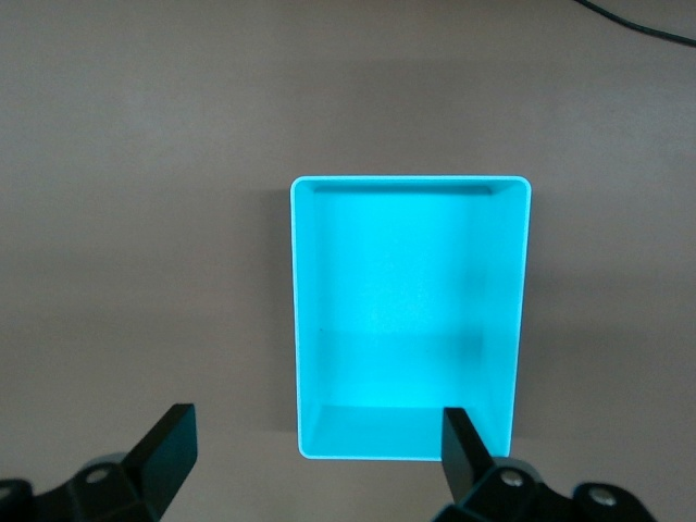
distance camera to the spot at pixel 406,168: 51.2 centimeters.
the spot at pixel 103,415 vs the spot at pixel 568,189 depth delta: 8.7 centimeters.
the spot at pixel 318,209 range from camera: 52.3 centimeters.
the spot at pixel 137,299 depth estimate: 56.0 centimeters.
